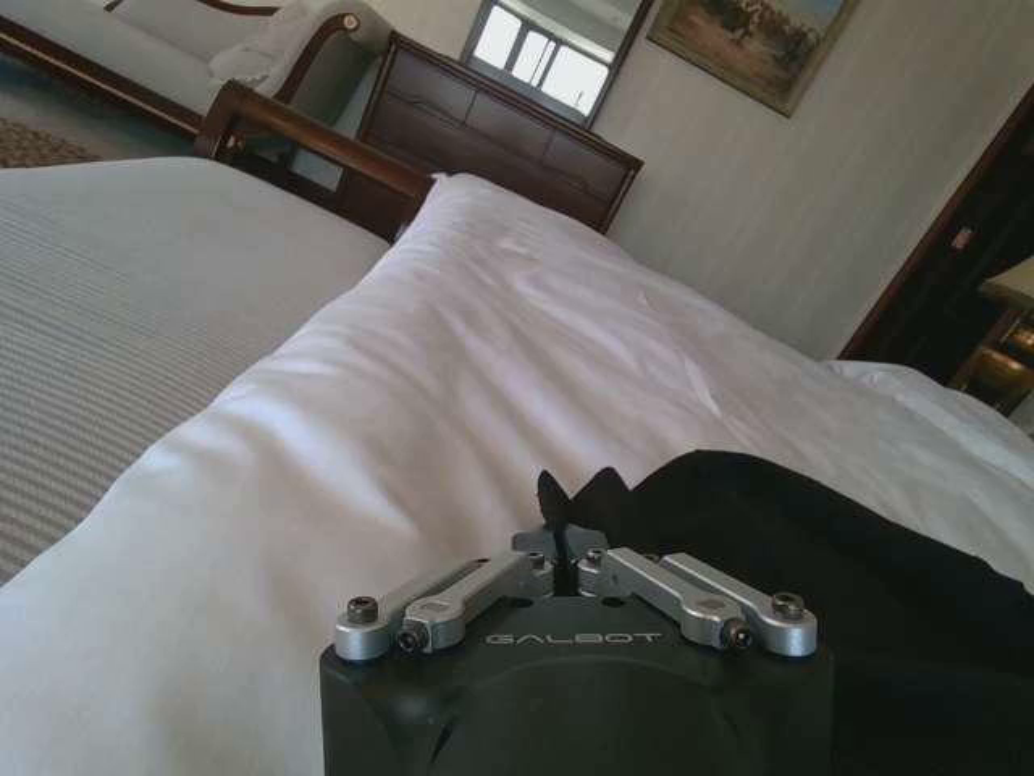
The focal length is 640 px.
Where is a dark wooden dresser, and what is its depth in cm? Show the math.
Pixel: (437, 117)
Opposite edges: (377, 85), (619, 206)
Size in pixels = √((619 - 377)² + (206 - 85)²) = 271 px
Actual size ≈ 112.2 cm
Distance = focal length × actual size / size in pixels = 640 × 112.2 / 271 = 265.0 cm
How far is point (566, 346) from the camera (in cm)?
52.7
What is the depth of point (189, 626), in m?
0.146
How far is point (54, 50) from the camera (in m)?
2.326
